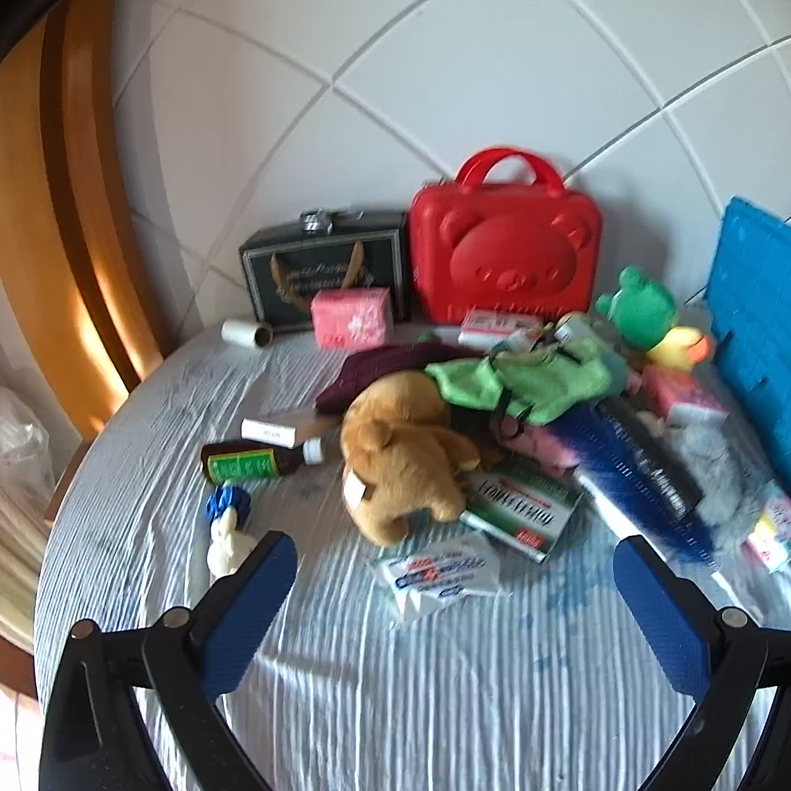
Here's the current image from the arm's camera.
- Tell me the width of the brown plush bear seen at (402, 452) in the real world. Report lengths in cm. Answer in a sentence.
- The estimated width of the brown plush bear seen at (402, 452) is 11.1 cm.
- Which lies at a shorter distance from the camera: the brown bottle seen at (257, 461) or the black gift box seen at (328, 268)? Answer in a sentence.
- Of the brown bottle seen at (257, 461) and the black gift box seen at (328, 268), the one in front from the camera's view is the brown bottle.
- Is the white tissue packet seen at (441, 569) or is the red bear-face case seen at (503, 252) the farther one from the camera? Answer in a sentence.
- Of the two, the white tissue packet seen at (441, 569) and the red bear-face case seen at (503, 252), the farther is the red bear-face case.
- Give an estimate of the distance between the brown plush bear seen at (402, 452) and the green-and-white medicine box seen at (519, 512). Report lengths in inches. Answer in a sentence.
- Taking depth into account, the brown plush bear seen at (402, 452) and the green-and-white medicine box seen at (519, 512) are 5.3 in apart.
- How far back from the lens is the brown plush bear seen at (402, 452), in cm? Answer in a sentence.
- The distance between the lens and the brown plush bear seen at (402, 452) is 29.4 cm.
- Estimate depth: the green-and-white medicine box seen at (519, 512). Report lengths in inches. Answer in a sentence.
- The camera is separated from the green-and-white medicine box seen at (519, 512) by 14.0 in.
